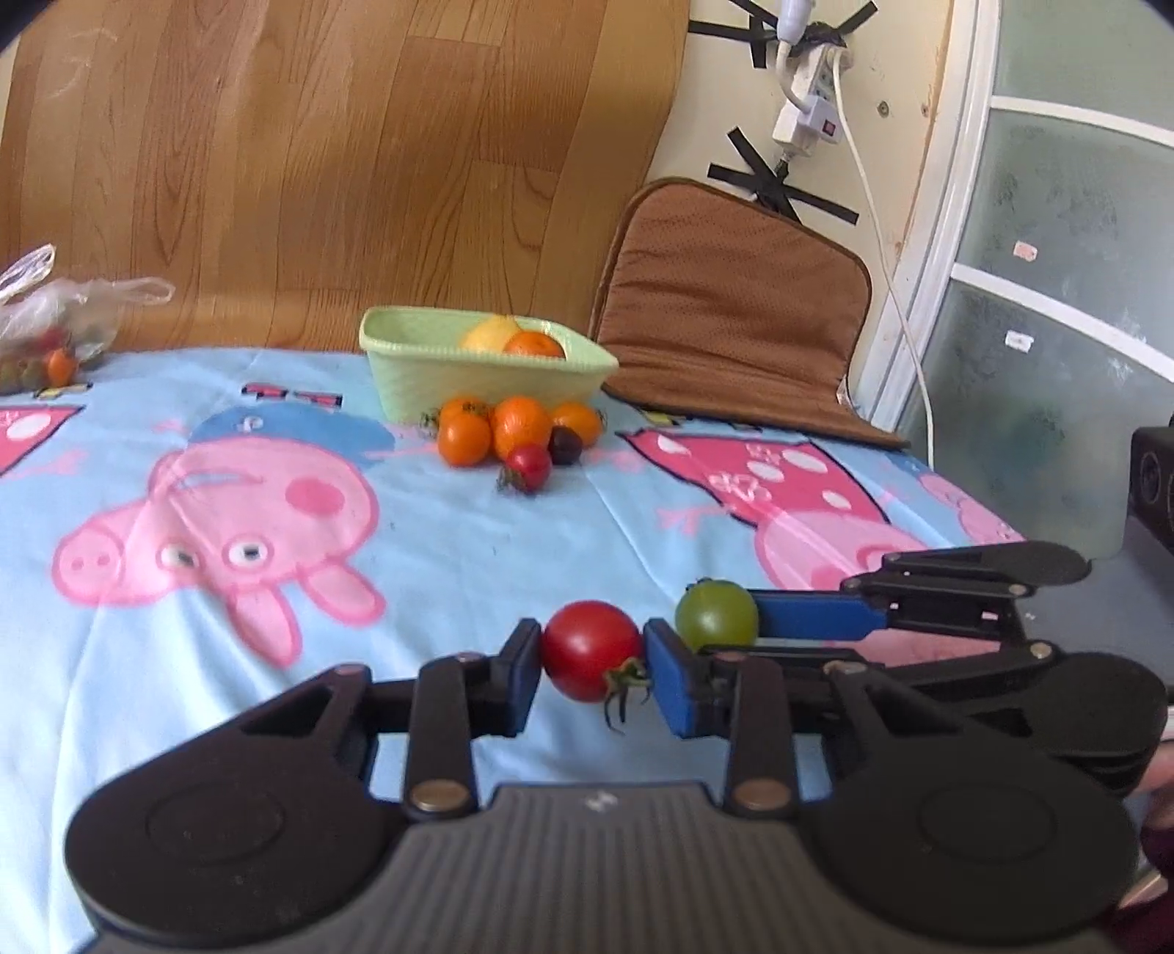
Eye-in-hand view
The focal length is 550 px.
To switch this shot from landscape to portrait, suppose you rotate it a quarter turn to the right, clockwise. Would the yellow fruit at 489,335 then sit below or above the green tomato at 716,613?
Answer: above
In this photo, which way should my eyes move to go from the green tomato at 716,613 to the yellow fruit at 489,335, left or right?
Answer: left
